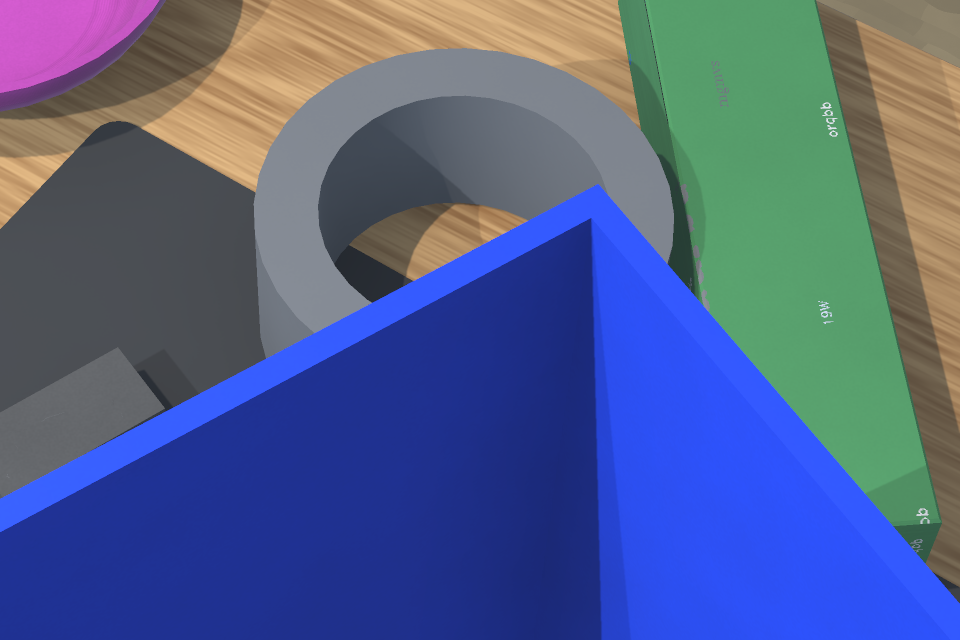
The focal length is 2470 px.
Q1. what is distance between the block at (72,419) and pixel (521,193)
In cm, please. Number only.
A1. 14

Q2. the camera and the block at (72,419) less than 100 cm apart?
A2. Yes

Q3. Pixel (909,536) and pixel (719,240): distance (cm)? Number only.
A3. 9

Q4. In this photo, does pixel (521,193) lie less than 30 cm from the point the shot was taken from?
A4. No

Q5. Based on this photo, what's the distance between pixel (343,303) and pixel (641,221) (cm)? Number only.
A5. 8

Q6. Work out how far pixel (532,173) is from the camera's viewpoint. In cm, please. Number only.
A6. 68

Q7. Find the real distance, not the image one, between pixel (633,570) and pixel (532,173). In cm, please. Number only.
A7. 21

